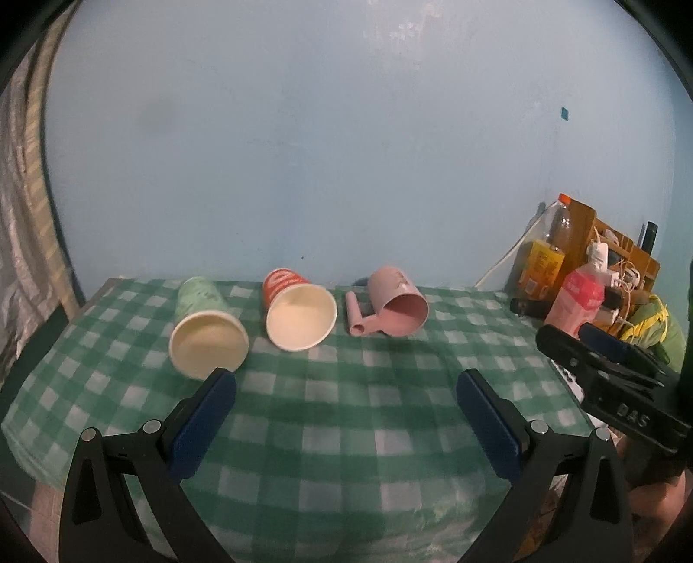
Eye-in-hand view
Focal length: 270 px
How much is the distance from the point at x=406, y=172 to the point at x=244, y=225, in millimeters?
280
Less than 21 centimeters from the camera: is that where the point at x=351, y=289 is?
no
